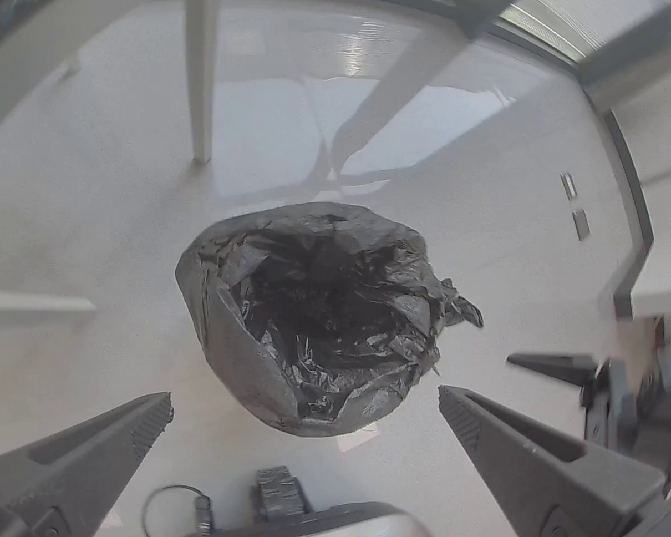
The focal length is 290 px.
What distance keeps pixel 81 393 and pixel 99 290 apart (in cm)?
17.3

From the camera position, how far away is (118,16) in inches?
15.38

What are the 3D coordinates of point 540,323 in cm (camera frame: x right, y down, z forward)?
(63.8, 17.4, 80.2)

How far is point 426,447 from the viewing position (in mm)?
579

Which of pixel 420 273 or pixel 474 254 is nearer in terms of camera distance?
pixel 420 273

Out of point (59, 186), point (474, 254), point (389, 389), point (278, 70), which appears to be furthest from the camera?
point (474, 254)

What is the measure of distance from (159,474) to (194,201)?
1.548 feet

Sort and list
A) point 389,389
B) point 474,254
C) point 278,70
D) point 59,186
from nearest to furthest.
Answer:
point 389,389, point 59,186, point 278,70, point 474,254

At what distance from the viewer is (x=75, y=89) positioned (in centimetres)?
35.5

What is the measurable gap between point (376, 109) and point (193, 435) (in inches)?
30.16

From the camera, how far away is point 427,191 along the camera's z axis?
658 millimetres

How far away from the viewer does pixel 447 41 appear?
81.4cm

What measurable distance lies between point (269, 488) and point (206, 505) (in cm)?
9.6

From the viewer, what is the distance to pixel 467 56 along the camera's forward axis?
0.846 m

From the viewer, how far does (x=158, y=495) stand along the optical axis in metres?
0.357

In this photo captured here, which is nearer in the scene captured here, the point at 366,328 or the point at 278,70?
the point at 366,328

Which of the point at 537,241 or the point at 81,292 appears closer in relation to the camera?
the point at 81,292

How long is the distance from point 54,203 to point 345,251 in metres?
0.490

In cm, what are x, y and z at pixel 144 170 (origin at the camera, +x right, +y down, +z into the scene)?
(-32.5, -16.7, 41.1)

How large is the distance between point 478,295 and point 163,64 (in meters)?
0.884

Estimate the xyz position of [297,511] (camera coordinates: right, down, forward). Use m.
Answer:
(-0.042, 0.340, 0.333)

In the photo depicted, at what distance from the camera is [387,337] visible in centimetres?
31.2

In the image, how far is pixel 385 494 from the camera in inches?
20.68
